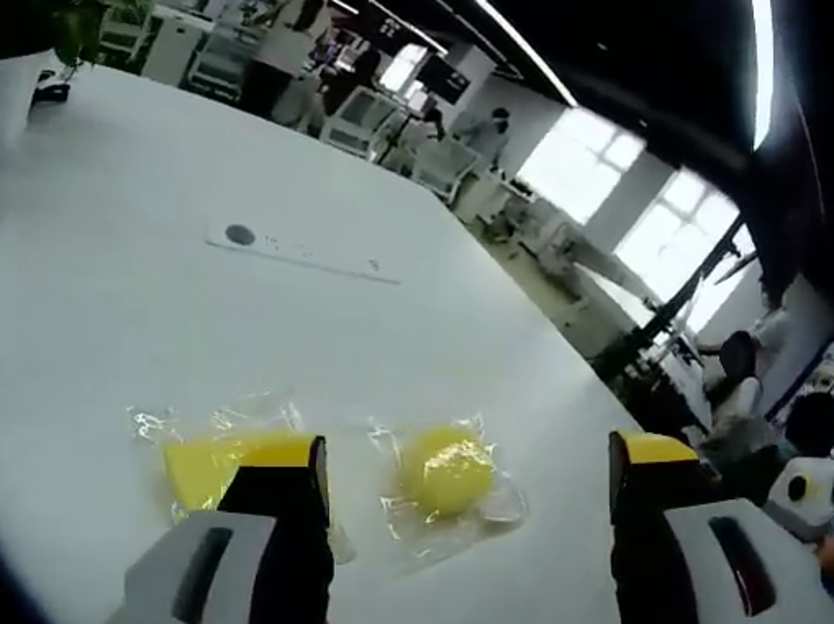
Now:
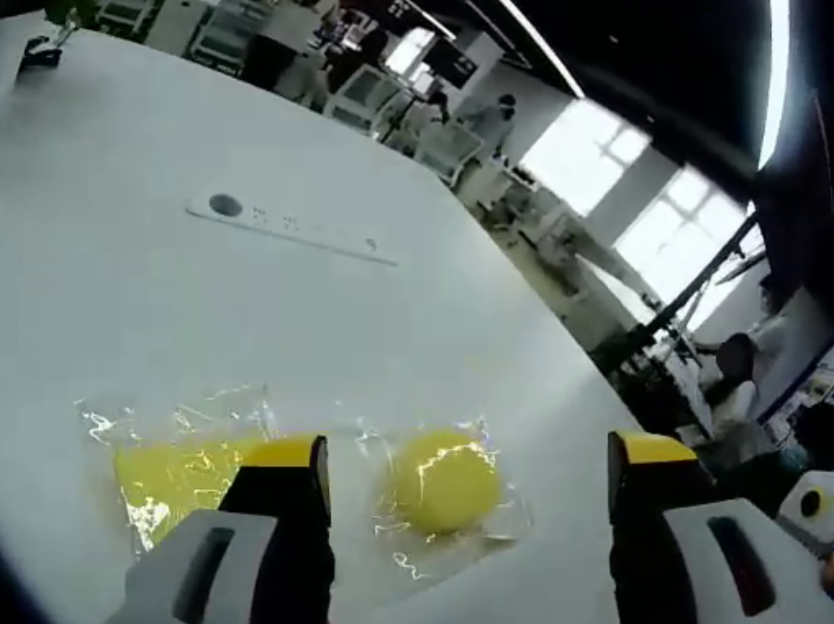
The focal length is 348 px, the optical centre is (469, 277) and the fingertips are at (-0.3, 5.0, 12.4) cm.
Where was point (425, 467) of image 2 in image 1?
[428, 462]
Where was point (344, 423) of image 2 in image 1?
[357, 421]
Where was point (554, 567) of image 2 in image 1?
[550, 550]
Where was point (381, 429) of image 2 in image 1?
[390, 426]
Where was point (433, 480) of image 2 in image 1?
[435, 472]
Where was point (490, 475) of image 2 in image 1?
[487, 467]
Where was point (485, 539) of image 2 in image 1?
[485, 521]
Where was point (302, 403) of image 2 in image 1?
[322, 404]
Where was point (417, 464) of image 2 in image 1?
[421, 458]
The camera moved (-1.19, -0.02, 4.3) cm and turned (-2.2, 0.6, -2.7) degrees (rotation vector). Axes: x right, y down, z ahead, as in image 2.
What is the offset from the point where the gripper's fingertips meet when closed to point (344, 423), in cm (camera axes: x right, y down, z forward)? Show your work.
Match in image 1: (357, 421)
Lens distortion: significant, but it mostly cancels in the depth
Corrected for the turn = (357, 421) rotated by (2.2, -0.6, 2.7) degrees = (348, 401)
Parallax in y = 401 - 423 = -22 px
Pixels from centre = 401 - 277 = 124 px
Depth = (focal length × move down - pixels from centre × move ahead) / parallax = (348 × (-0.02) - 124 × 4.3) / (-22) = (-6.96 - 533.2) / (-22) = -540.16 / (-22) = 24.6 cm
Right of the camera ≈ -9.8 cm
Down from the camera ≈ 11.5 cm
Offset = (right, down, depth) - fingertips = (-9.8, 11.5, 24.6) - (-0.3, 5.0, 12.4) = (-9.5, 6.5, 12.2) cm
Would the fingertips close on that exact spot? no
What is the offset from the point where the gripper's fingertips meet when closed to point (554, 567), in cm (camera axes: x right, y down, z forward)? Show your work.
Match in image 1: (550, 550)
Lens distortion: too large to triangulate
Estimated depth ≈ 22.8 cm
Right of the camera ≈ 7.8 cm
Down from the camera ≈ 26.5 cm
Offset = (right, down, depth) - fingertips = (7.8, 26.5, 22.8) - (-0.3, 5.0, 12.4) = (8.1, 21.5, 10.4) cm
Would the fingertips close on that exact spot? no
